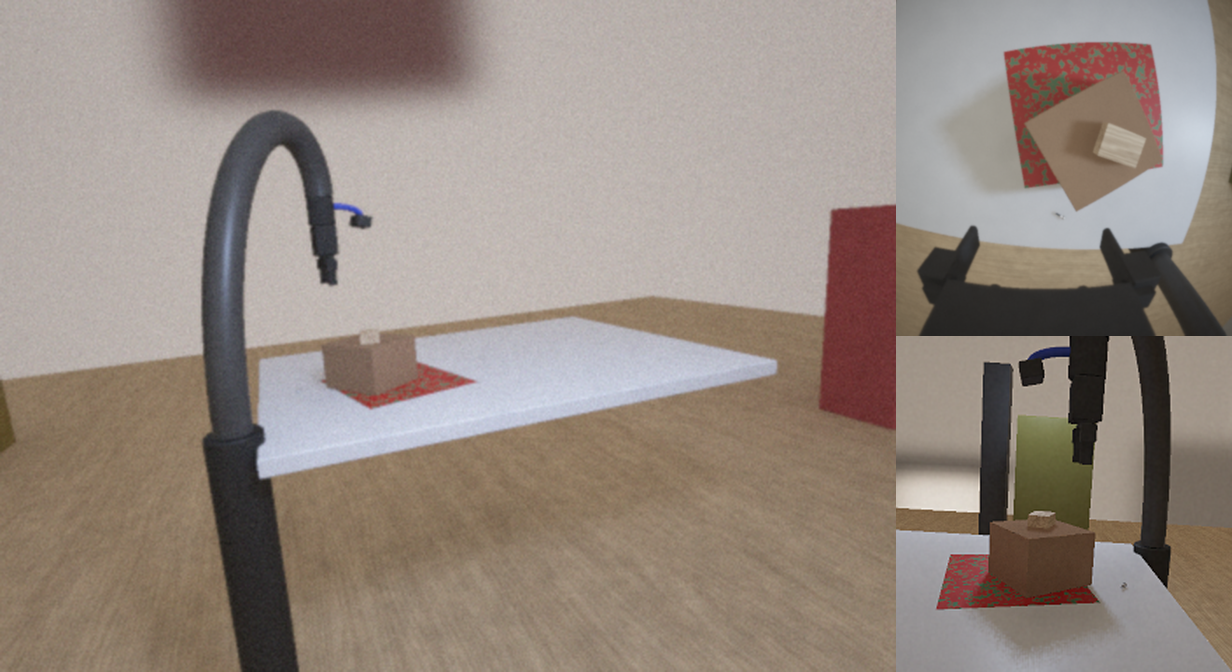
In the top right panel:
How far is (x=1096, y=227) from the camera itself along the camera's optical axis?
0.37m

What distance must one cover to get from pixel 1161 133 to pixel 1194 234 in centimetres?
142.8

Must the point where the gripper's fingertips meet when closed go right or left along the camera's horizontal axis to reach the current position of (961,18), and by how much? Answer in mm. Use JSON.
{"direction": "left", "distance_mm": 159}

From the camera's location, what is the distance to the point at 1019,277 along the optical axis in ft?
3.88

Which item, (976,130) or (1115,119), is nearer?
(1115,119)

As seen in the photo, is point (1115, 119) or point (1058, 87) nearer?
point (1115, 119)

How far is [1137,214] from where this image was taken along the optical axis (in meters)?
0.38

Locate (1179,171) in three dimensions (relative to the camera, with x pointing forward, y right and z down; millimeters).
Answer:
(367, 245, 9)

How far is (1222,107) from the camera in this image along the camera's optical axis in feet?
3.47

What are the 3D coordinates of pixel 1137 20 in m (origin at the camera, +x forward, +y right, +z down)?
(0.282, 0.148, -0.276)

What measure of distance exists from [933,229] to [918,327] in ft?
8.37

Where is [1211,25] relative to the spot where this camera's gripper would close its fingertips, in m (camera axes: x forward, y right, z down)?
(0.167, 0.389, -0.389)

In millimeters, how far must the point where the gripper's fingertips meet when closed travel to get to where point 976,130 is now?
244

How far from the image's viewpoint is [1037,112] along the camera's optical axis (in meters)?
0.31

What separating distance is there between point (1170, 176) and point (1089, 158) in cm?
23.0

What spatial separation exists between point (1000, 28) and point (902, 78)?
21.1 centimetres

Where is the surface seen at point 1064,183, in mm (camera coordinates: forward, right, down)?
(242, 1, 19)

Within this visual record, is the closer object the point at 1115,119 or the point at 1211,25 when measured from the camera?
the point at 1115,119

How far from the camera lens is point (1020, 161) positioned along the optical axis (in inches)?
12.70

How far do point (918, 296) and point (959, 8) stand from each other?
2.11 metres

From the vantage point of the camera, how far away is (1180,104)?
1.090ft

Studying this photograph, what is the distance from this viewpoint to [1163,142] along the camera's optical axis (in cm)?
34.6

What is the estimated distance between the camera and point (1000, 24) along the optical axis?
10.22 inches

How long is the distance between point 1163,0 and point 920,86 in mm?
522
